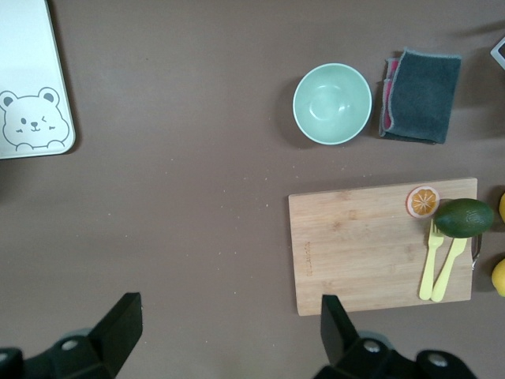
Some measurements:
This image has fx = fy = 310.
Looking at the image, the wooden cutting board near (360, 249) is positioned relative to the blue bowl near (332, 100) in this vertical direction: down.
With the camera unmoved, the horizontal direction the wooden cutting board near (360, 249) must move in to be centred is left.
